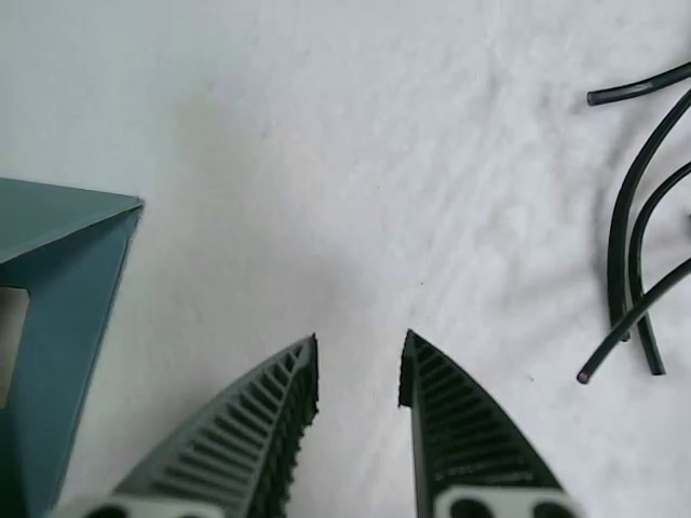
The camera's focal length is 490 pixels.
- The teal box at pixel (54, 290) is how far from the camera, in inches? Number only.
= 8.4
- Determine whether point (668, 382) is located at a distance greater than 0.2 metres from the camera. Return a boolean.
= false
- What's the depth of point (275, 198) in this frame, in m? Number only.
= 0.200
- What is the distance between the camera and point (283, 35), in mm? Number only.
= 216
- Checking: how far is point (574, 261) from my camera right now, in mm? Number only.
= 171
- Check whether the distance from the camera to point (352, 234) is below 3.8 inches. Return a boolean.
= false
